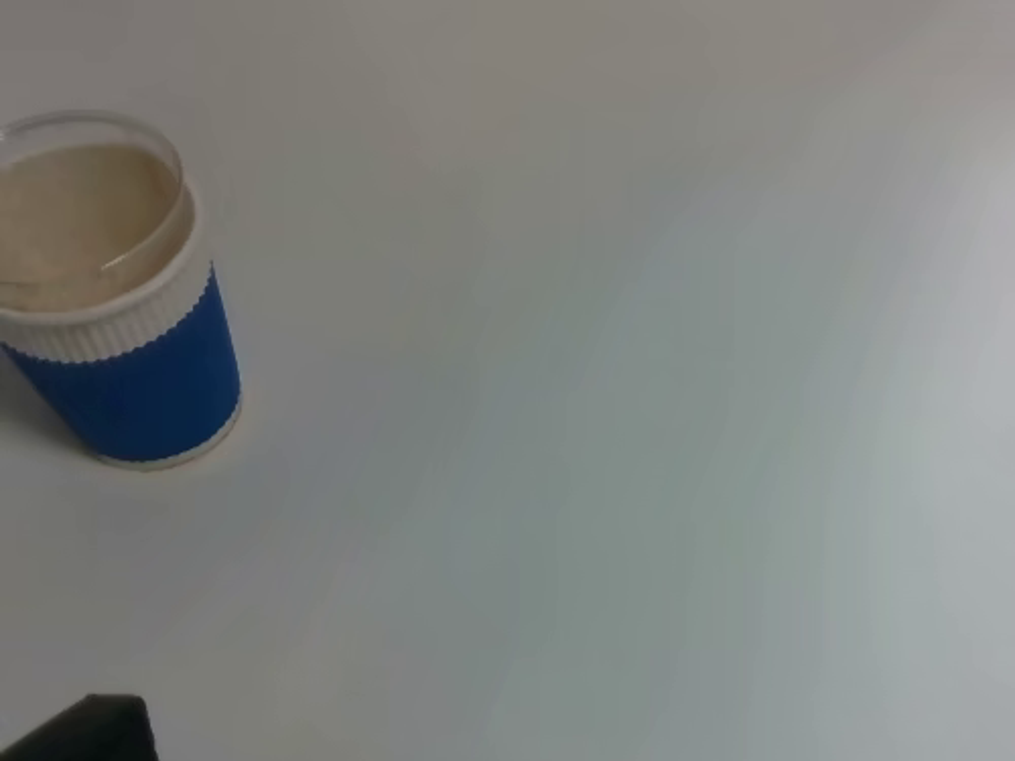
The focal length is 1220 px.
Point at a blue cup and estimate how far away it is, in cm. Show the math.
Position in the image: (114, 325)
Edge pixels: (66, 112), (143, 467)
Apparent span = √((143 − 66)² + (467 − 112)²) = 363 px
Real span ≈ 11.4 cm
Depth = focal length × real span ÷ apparent span = 1220 × 11.4 ÷ 363 = 38.3 cm
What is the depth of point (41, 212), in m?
0.365
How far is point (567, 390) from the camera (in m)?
0.443
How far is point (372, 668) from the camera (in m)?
0.370
